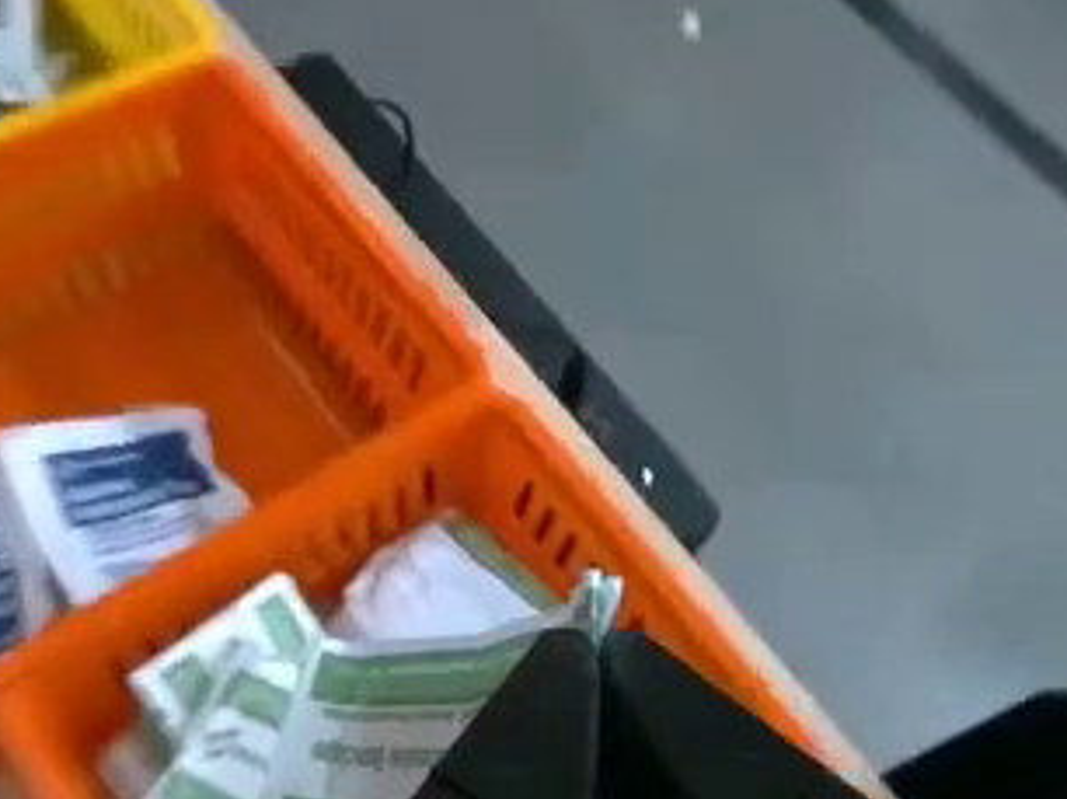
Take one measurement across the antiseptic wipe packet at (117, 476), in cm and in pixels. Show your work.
Physical span ≈ 4.7 cm
Endpoints: (24, 526), (204, 432)
Apparent span = √((204 − 24)² + (526 − 432)²) = 203 px
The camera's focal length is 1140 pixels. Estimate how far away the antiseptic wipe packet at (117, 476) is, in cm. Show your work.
Distance = focal length × physical span / apparent span = 1140 × 4.7 / 203 = 26.4 cm
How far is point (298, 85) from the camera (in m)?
0.819
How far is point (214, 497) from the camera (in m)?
0.260
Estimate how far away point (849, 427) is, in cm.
134.2
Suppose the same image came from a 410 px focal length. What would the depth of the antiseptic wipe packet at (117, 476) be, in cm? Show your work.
Distance = focal length × physical span / apparent span = 410 × 4.7 / 203 = 9.5 cm
